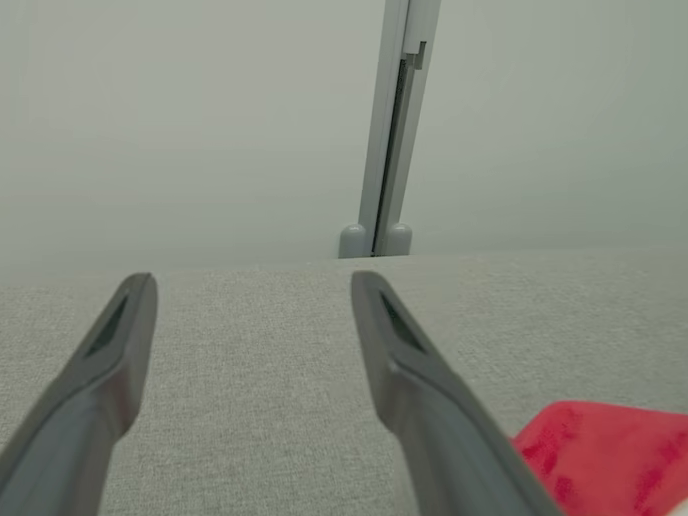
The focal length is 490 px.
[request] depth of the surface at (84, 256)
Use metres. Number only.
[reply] 0.682
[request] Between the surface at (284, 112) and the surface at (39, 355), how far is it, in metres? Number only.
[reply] 0.465
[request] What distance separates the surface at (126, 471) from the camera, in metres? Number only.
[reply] 0.222
